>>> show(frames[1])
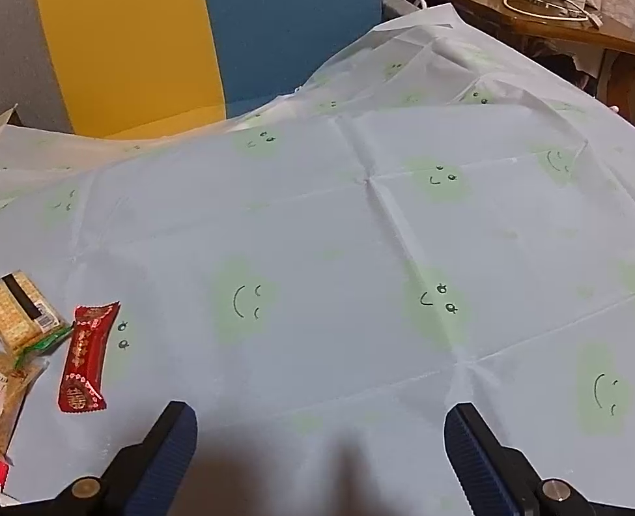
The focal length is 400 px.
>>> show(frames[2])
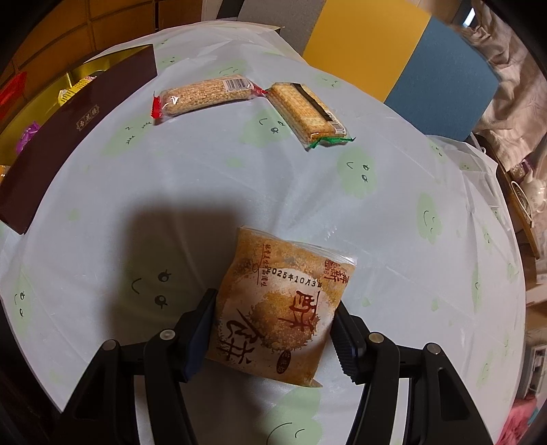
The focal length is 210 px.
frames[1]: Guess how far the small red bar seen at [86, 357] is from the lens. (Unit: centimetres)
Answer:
Close to 22.5 cm.
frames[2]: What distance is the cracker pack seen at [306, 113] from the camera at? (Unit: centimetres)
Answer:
Around 16.9 cm.
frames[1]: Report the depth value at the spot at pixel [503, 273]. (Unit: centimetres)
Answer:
24.6 cm.
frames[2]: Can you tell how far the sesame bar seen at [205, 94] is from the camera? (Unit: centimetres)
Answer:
The depth is 15.5 cm.
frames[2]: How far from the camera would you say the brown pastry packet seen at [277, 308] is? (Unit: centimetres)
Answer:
Roughly 9.0 cm from the viewpoint.
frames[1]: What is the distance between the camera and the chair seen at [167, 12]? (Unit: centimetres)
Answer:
Approximately 68.3 cm.
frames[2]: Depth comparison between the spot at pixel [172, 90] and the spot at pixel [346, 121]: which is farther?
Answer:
The spot at pixel [346, 121] is deeper.
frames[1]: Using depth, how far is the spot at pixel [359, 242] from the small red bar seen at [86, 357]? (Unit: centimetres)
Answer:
My estimate is 20.1 cm.
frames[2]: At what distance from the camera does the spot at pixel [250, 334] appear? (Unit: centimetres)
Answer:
The spot at pixel [250, 334] sits about 8.5 cm away.
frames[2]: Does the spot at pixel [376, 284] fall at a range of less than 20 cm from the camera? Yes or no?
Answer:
yes
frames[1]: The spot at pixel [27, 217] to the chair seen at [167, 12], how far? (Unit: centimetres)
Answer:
58.6 cm
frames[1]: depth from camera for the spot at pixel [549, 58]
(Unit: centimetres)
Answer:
It's about 93.8 cm away.
